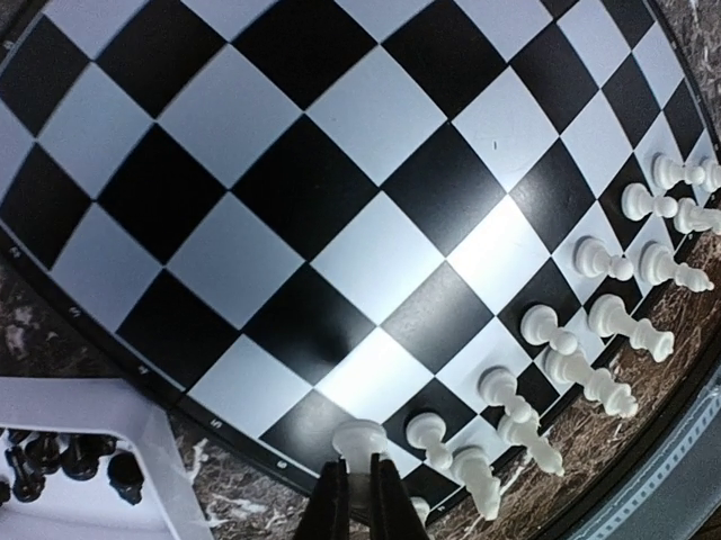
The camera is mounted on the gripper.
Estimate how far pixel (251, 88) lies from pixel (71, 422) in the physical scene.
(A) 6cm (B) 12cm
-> B
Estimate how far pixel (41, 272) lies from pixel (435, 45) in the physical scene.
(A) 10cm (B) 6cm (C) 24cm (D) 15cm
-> D
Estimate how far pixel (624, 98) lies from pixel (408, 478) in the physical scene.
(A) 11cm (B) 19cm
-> B
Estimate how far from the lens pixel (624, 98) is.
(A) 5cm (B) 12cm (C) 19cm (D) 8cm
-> B
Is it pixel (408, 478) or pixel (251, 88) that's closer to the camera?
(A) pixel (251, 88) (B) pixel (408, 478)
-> A
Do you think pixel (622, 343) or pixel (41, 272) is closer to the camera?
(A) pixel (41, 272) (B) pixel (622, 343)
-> A
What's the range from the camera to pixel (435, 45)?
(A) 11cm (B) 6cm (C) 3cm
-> A
